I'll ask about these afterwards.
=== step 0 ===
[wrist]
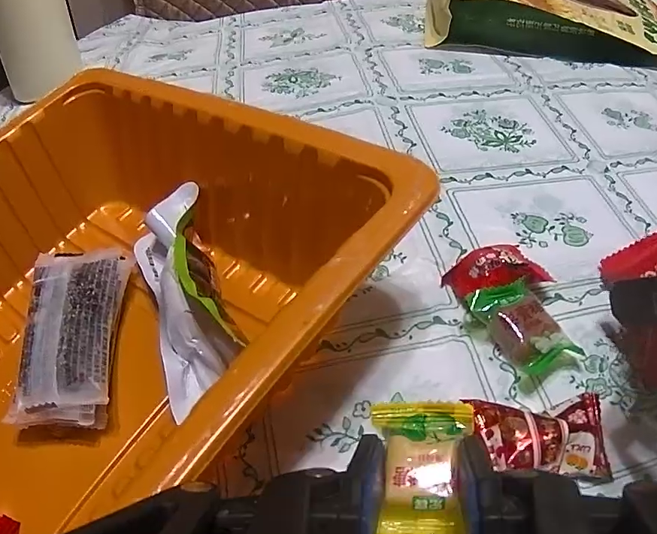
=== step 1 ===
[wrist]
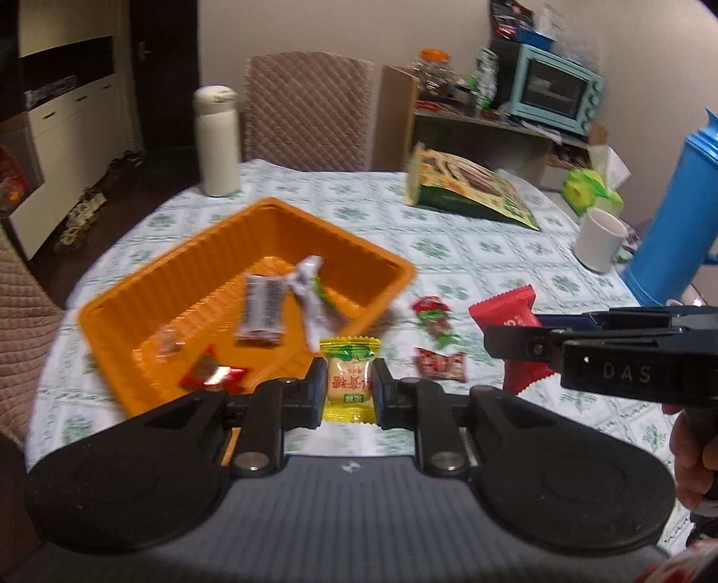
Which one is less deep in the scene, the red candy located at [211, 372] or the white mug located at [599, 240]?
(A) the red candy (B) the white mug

(A)

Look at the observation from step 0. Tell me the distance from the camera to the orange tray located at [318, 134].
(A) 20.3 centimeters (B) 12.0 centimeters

(A)

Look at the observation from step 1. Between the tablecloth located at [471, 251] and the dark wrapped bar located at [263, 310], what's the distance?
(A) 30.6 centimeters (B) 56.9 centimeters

(A)

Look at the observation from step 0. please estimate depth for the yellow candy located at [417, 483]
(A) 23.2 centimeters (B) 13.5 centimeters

(B)

